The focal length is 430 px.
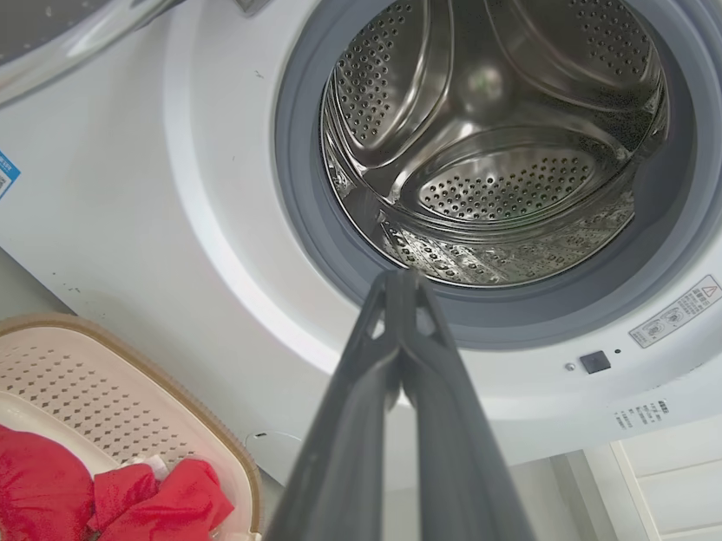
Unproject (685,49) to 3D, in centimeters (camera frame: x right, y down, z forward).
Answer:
(20.1, -13.8, 23.7)

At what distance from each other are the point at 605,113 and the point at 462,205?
0.268m

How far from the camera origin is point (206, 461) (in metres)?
0.464

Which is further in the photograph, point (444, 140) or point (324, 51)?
point (444, 140)

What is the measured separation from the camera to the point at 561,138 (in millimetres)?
643

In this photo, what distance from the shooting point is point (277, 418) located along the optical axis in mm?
523

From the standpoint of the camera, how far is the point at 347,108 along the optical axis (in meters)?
0.710

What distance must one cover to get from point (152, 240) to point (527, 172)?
560mm

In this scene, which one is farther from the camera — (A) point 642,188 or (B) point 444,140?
(B) point 444,140

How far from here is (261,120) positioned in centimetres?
34.3

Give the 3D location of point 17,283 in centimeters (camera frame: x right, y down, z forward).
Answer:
(-37.5, 1.3, 50.2)

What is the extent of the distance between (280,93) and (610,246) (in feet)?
1.040

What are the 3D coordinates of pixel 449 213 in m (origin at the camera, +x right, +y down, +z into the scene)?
(0.160, -0.102, 0.763)

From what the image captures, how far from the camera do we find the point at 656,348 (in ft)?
1.185

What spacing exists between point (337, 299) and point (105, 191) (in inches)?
8.85

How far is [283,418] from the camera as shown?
520mm

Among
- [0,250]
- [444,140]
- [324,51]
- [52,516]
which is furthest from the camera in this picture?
[444,140]

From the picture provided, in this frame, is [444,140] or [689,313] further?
[444,140]

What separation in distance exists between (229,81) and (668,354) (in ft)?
1.428

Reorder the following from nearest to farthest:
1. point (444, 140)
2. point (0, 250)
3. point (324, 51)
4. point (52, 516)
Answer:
point (324, 51)
point (52, 516)
point (0, 250)
point (444, 140)

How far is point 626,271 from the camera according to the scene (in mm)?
339

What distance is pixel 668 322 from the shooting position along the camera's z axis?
0.345 m

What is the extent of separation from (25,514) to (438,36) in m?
0.703
